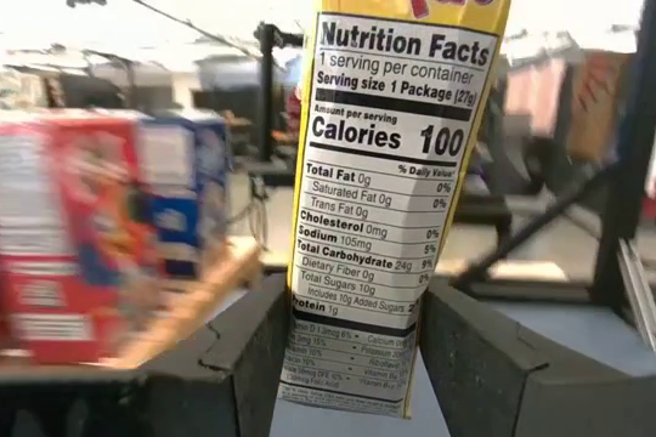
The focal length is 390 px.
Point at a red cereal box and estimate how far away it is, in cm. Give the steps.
Location: (49, 163)
Endpoints: (42, 116), (86, 361)
Apparent size = √((86 − 42)² + (361 − 116)²) = 249 px
Actual size ≈ 11.8 cm
Distance from the camera = focal length × actual size ÷ apparent size = 390 × 11.8 ÷ 249 = 18.5 cm
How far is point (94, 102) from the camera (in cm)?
391.8
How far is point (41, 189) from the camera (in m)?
0.17
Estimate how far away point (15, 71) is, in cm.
449.6
